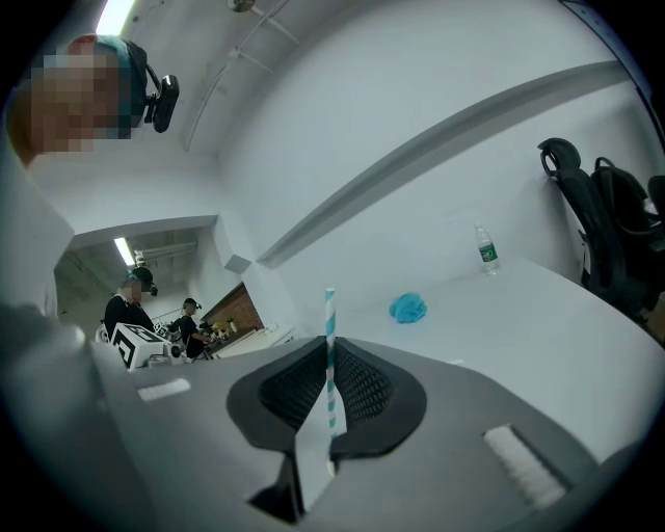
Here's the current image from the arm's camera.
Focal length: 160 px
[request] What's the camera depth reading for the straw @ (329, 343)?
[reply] 10.3 cm
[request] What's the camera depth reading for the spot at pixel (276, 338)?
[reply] 118.9 cm
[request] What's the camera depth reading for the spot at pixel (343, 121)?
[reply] 76.5 cm
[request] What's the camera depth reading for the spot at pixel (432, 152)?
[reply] 68.9 cm
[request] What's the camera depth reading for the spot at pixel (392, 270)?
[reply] 97.5 cm
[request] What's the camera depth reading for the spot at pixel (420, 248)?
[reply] 86.1 cm
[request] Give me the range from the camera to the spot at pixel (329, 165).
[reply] 88.4 cm
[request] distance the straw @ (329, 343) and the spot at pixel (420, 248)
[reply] 93.2 cm
